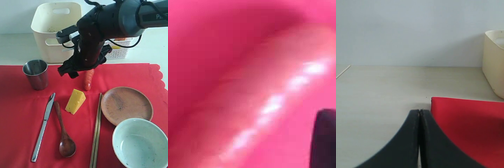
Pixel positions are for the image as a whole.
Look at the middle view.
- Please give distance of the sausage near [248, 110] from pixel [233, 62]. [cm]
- Just about 2.9 centimetres.
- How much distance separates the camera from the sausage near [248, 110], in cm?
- Estimated at 16.8 centimetres.
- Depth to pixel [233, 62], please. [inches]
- About 7.4 inches from the camera.
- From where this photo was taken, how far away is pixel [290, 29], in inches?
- Looks like 7.3 inches.
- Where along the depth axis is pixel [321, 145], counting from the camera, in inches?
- Roughly 4.7 inches.
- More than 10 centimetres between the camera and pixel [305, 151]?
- Yep.
